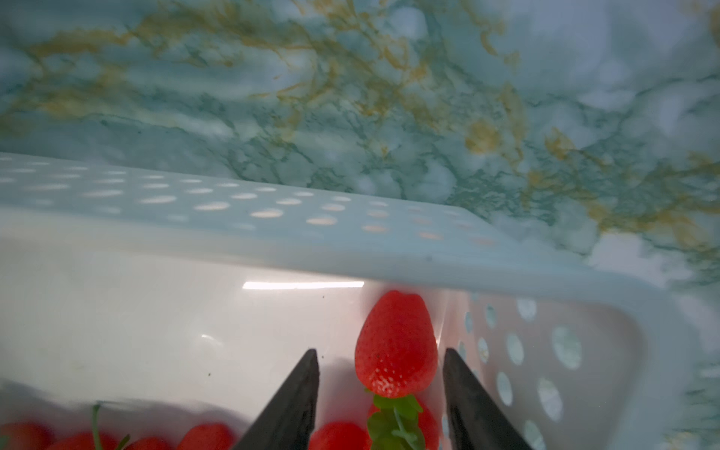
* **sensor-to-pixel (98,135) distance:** 11.5 cm
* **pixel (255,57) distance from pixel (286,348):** 13.7 cm
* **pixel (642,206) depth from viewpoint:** 12.5 cm
